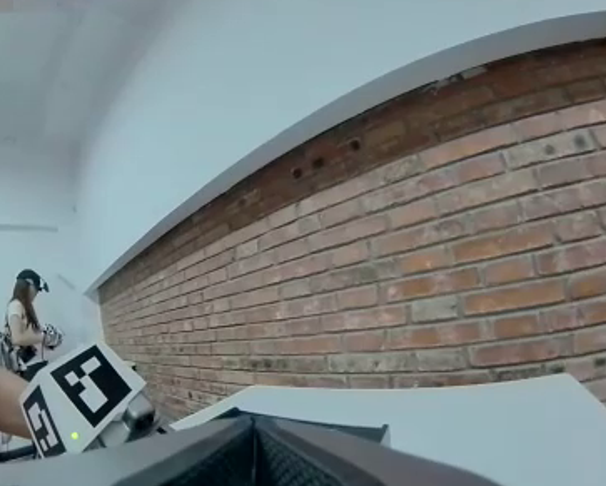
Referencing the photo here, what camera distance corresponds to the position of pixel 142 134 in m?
1.196

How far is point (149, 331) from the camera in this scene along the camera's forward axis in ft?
4.272

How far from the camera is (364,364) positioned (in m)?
0.637

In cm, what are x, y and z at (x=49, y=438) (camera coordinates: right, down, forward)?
(-17.4, 13.0, 8.5)

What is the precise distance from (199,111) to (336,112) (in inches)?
22.48

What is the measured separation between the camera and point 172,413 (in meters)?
1.147

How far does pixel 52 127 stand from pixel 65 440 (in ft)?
10.736

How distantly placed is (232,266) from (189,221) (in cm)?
37.2

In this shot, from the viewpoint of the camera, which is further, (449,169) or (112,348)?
(112,348)

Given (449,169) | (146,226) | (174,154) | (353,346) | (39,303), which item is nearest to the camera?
(449,169)

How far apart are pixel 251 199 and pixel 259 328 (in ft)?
1.528

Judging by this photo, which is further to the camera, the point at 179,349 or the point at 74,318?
the point at 74,318

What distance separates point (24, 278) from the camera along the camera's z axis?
117.4 centimetres

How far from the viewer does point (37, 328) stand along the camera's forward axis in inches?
44.28

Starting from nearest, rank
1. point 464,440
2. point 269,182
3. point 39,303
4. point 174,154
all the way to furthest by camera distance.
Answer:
point 464,440, point 269,182, point 174,154, point 39,303

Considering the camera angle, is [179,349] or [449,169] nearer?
[449,169]

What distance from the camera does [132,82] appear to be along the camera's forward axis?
1.393 meters

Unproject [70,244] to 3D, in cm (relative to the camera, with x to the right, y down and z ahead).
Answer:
(-224.7, -9.4, 187.2)

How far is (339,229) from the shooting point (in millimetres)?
725

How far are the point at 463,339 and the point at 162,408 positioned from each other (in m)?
1.649

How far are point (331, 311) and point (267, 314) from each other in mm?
238

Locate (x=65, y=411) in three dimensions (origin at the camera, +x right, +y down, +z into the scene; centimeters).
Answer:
(-15.5, 10.6, 9.6)

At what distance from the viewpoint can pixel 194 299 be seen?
3.486ft
